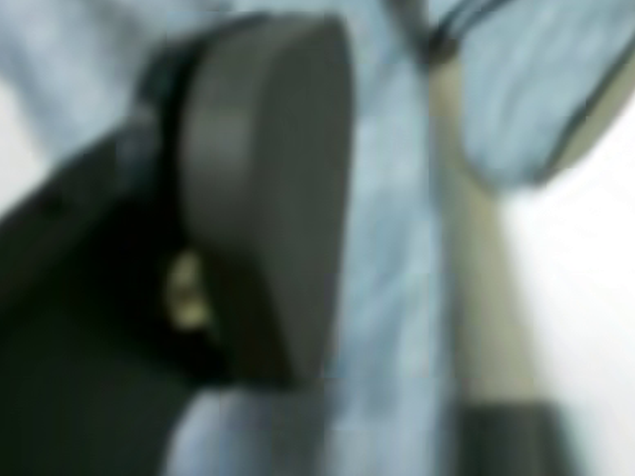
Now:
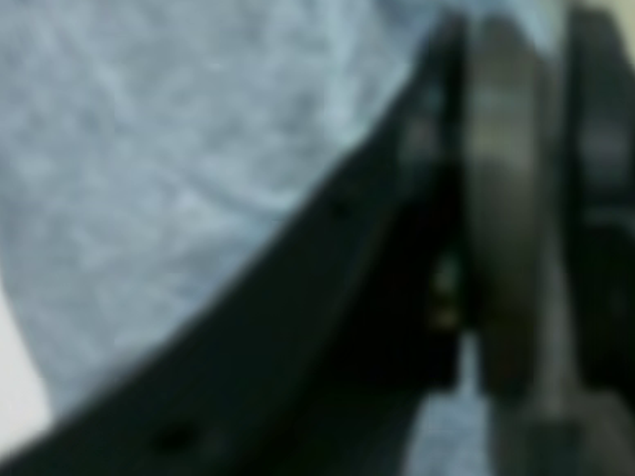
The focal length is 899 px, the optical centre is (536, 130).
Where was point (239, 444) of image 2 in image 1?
on the gripper
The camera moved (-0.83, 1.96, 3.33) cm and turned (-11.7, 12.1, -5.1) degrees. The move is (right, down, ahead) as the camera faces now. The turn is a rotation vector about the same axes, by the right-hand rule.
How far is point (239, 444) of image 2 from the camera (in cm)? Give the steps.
Same point in image 1: it moves with the camera, so can't triangulate
Depth by eye ≈ 5.8 cm
